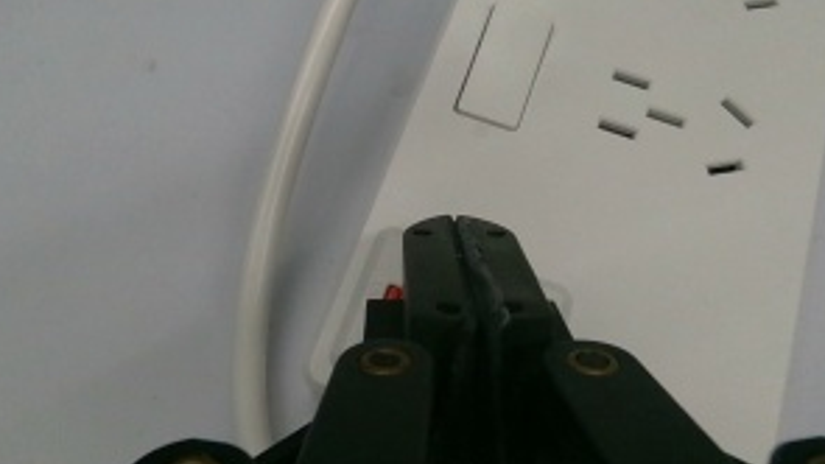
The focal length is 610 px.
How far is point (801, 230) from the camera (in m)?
0.12
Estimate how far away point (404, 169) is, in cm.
12.1
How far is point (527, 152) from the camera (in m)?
0.12
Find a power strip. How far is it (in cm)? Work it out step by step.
Pixel: (616, 127)
Edge pixels: (410, 125), (815, 197)
Apparent span = √((815 − 410)² + (197 − 125)²) = 411 px
Real span ≈ 8.3 cm
Distance = focal length × real span / apparent span = 610 × 8.3 / 411 = 12.3 cm
